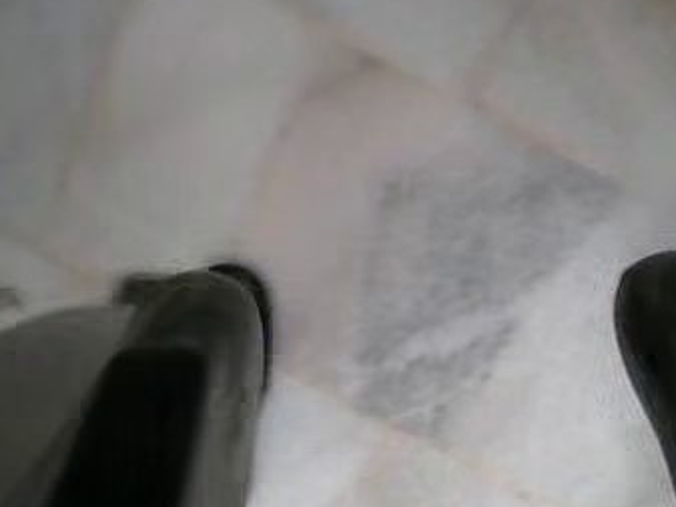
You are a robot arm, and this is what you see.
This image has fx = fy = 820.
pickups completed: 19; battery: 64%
**Question:** What distance is the spot at pixel (430, 101) from the camera at?
**Answer:** Looks like 621 millimeters.

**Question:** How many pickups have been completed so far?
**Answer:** 19 pickups have been completed so far.

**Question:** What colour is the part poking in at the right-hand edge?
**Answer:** Black

**Question:** What is the depth value of the spot at pixel (289, 455)?
**Answer:** It's roughly 633 millimeters from the lens.

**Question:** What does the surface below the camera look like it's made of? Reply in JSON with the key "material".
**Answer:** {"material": "polished stone, possibly marble"}

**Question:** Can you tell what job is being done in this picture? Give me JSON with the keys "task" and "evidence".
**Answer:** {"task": "unclear", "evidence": "the gripper is over bare floor and no object is being held or handled in view"}

**Question:** I'd like the distance from the camera to the spot at pixel (59, 239).
**Answer:** Approximately 628 millimeters.

